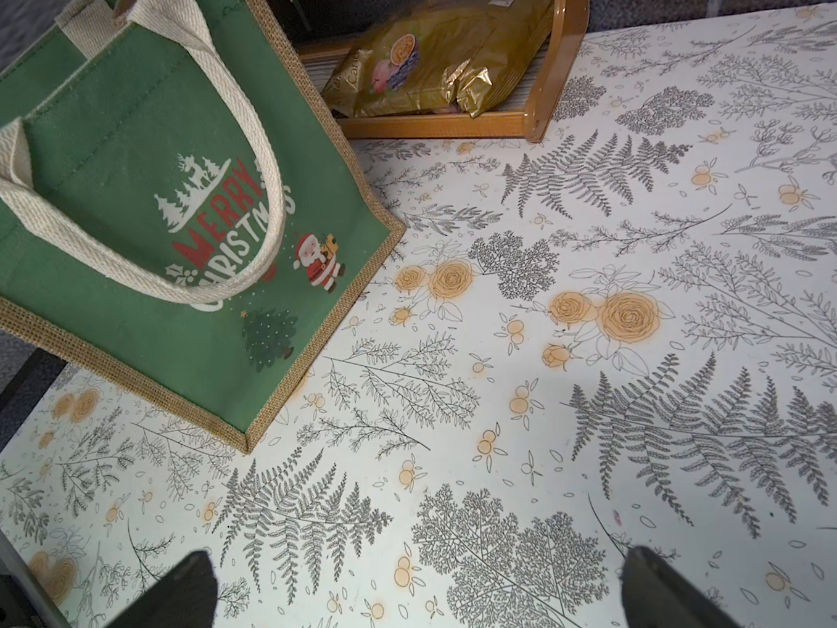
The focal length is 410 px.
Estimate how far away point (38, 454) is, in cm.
46.7
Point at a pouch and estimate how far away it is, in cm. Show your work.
Pixel: (124, 233)
Edge pixels: (40, 347), (272, 14)
Span in the image = sqrt((272 - 40)^2 + (347 - 14)^2) = 406 px
Real span ≈ 24.6 cm
Depth = focal length * real span / span in the image = 410 * 24.6 / 406 = 24.8 cm
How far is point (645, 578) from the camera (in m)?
0.081
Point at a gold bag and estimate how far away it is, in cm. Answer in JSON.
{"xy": [432, 60], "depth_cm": 44.0}
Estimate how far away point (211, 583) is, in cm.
9.8
